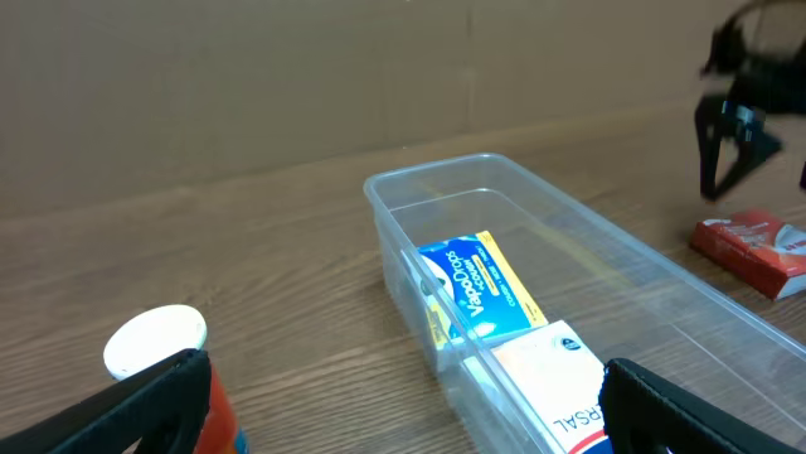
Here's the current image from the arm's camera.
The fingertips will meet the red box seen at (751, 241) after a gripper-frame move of 307 mm to the right, 96 mm down and 247 mm forward.
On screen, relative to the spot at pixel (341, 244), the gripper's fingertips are lower.
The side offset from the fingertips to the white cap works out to 90 mm to the left.
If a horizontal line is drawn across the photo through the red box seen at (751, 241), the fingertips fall below it.
